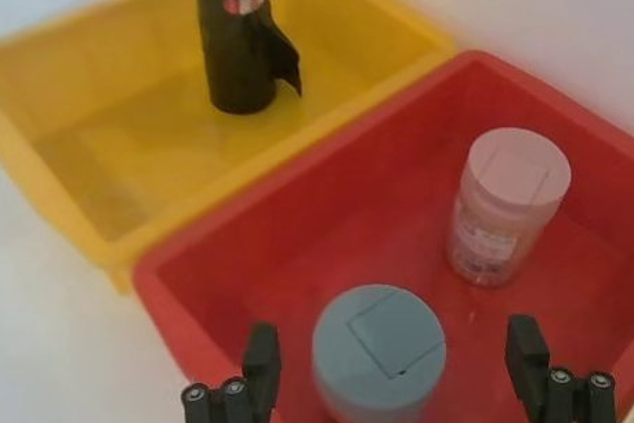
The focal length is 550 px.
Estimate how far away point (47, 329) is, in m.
0.282
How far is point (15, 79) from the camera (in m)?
0.318
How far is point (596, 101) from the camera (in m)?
0.319
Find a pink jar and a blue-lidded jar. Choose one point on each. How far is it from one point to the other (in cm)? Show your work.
Pink jar: at (507, 209), depth: about 25.0 cm
Blue-lidded jar: at (379, 355), depth: about 19.4 cm
Offset across the image: about 8.0 cm
Depth offset = 25.0 - 19.4 = 5.6 cm
Distance = sqrt(offset across the image^2 + depth offset^2) = sqrt(8.0^2 + 5.6^2) = 9.8 cm
